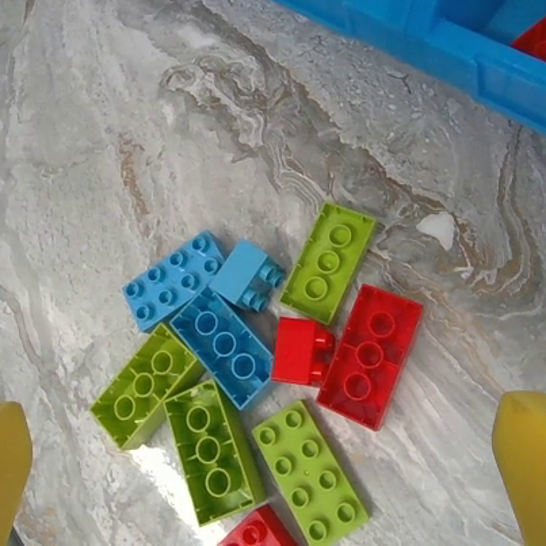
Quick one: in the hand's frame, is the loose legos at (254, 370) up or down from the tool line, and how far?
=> Down: 4.5 in
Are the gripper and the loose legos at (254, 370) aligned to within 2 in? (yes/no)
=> No
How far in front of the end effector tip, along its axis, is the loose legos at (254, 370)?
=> Approx. 5.7 in
